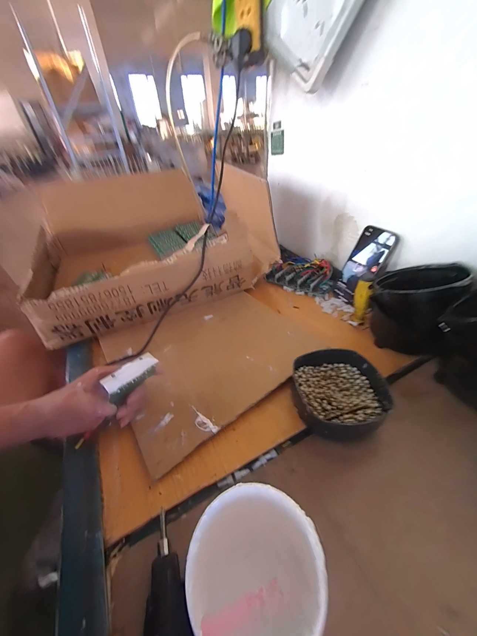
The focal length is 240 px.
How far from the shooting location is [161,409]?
361 mm

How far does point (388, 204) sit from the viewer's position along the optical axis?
499 millimetres

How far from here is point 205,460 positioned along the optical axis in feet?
1.037

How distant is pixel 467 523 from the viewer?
0.253 m

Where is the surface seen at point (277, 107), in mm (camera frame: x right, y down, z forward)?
(105, -569, 656)

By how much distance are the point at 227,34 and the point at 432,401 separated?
31.61 inches

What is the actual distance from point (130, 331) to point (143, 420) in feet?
0.728

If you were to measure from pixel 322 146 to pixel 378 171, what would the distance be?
0.532ft

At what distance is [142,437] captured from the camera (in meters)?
0.332

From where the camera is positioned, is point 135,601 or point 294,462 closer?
point 135,601

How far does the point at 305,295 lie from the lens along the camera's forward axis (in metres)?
0.588

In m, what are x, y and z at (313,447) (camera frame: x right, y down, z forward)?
(0.099, 0.172, 0.323)

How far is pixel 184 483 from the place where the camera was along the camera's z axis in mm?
295

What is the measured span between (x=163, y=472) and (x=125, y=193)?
36.30 inches

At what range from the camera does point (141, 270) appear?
18.23 inches

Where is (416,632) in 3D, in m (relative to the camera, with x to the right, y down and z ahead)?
(0.147, 0.260, 0.201)

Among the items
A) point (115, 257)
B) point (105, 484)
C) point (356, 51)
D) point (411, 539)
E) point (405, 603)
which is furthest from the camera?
point (115, 257)

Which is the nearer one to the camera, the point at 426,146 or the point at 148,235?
the point at 426,146

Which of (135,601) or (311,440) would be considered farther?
(311,440)

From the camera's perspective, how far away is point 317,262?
621mm

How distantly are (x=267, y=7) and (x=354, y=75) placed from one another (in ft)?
0.730

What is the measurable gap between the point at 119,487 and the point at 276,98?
909 mm

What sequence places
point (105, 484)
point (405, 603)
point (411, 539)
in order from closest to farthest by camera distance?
point (405, 603)
point (411, 539)
point (105, 484)
